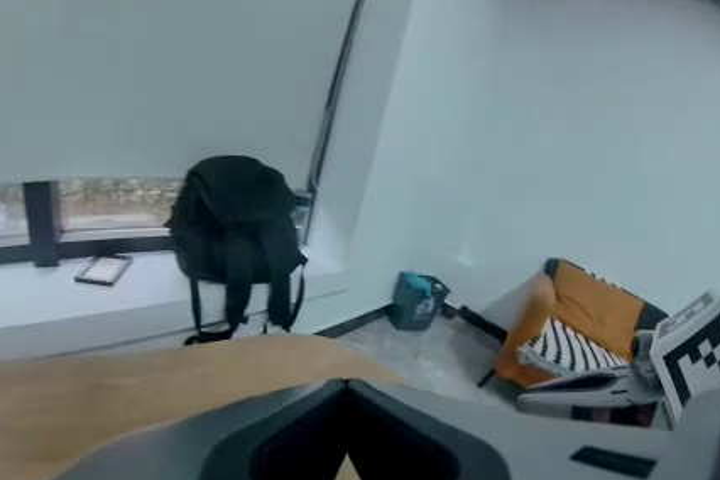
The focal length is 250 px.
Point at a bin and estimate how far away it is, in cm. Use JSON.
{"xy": [418, 301], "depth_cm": 127.9}
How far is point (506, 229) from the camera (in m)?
1.392
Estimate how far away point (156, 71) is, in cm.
46.0
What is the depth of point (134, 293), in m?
0.505
